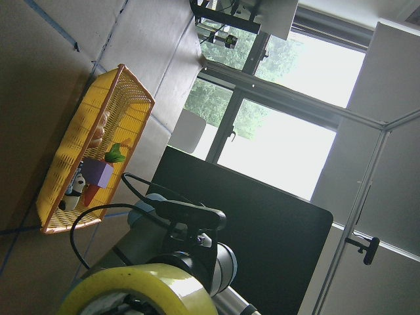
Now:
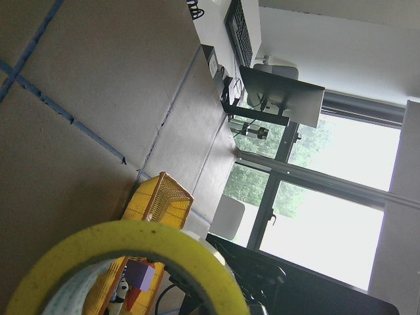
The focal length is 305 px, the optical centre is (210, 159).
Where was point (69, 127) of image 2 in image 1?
out of view
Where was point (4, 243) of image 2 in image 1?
out of view
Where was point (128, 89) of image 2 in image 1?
out of view
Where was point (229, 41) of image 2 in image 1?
out of view
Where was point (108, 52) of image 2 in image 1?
out of view
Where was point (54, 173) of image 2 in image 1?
out of view
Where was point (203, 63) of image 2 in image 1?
out of view
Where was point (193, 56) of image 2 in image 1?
out of view
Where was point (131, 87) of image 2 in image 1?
out of view
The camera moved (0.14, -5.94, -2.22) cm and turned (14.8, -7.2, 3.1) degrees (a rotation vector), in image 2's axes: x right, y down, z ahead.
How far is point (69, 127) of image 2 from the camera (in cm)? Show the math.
Match in image 1: out of view, so can't triangulate
Depth ≈ 47.5 cm
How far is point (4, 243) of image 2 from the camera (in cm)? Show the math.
Match in image 1: out of view, so can't triangulate
Depth ≈ 41.4 cm
